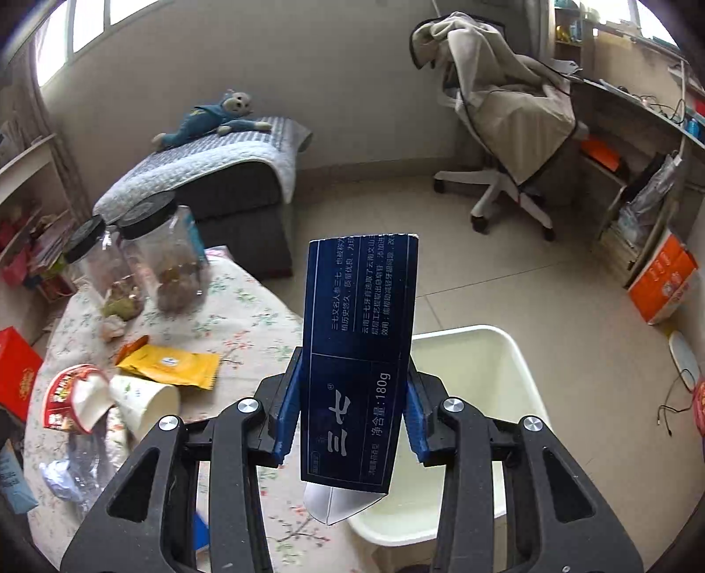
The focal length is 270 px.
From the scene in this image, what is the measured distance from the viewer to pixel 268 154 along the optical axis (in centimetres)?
51.4

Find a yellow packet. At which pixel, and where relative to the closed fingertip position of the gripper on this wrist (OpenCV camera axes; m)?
[172, 364], offset (-0.221, 0.056, 0.140)

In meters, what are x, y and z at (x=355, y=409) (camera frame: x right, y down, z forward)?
(0.001, 0.045, 0.095)

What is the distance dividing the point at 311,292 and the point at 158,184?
24.58 inches

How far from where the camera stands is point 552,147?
21.63 inches

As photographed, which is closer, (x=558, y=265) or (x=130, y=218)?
(x=130, y=218)

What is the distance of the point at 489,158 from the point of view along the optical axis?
1.109 m

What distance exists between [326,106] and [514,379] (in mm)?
1145

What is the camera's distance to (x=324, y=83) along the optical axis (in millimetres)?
877

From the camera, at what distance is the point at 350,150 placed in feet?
3.687

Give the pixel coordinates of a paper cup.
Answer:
[146,401]

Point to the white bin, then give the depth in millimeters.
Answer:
(494,348), 308 millimeters

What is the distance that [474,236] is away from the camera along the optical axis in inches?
35.01

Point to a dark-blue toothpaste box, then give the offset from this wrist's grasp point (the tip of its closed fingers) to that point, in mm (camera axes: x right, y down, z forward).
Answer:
(359,353), offset (1, -13, -33)

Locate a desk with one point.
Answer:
(652, 115)

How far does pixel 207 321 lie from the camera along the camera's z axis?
13.19 inches

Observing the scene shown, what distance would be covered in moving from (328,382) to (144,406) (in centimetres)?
23.8

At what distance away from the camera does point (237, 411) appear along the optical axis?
0.232 ft

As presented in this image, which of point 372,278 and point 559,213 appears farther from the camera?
point 559,213

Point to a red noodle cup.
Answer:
(71, 401)

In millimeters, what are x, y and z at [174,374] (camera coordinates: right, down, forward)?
(-203, 99, 251)

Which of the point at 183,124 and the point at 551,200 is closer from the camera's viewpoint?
the point at 183,124

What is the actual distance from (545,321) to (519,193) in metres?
0.397
